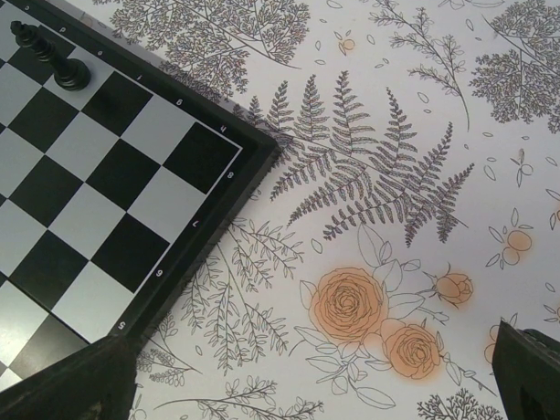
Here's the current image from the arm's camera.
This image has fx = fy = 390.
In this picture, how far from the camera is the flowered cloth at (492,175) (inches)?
8.4
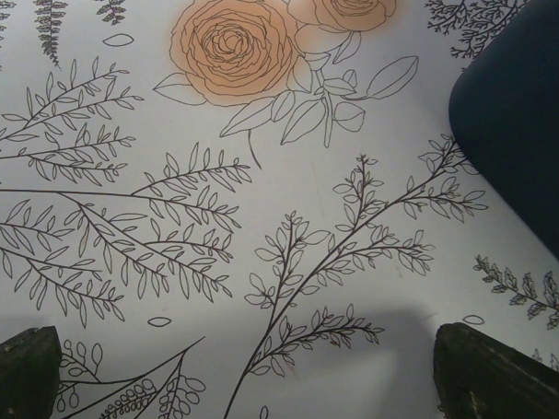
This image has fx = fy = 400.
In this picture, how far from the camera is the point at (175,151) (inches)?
4.3
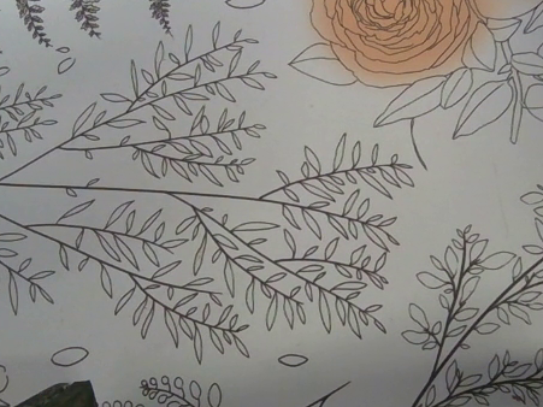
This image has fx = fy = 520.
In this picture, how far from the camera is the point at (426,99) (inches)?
4.5
